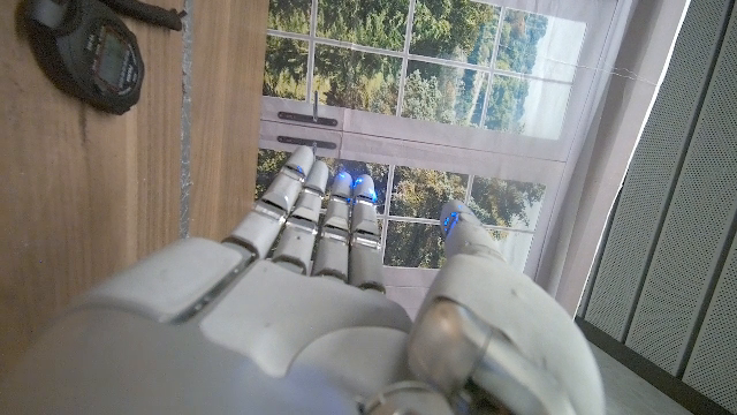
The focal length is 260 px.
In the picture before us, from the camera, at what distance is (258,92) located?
1.681ft

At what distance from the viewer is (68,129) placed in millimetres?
173

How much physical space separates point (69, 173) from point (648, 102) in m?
0.959

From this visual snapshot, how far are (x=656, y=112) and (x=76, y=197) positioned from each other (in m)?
1.708

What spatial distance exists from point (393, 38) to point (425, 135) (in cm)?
19.8

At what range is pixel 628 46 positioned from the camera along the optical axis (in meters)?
0.584

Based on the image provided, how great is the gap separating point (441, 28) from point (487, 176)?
321 millimetres

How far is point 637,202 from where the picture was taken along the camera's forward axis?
44.36 inches

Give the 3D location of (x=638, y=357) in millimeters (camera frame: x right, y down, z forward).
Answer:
(1136, 558, 1104)

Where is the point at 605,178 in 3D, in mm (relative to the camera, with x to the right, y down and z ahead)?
(568, -87, 630)

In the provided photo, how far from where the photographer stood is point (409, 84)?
22.30 inches

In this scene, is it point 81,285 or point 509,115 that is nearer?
point 81,285

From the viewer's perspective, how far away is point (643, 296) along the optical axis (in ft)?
3.595

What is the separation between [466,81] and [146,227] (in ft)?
2.009

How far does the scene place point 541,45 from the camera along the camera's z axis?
57.4 centimetres

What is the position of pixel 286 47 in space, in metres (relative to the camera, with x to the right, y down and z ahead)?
(-0.178, -0.320, 0.529)

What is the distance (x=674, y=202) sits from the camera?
1016mm

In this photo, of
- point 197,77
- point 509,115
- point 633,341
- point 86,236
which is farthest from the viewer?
point 633,341

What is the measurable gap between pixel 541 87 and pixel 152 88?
0.710 m

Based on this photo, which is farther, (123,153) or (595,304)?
(595,304)

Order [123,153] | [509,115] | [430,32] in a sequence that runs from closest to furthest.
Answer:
[123,153] → [430,32] → [509,115]

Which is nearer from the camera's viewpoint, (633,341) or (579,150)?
(579,150)

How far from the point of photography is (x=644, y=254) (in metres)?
1.097
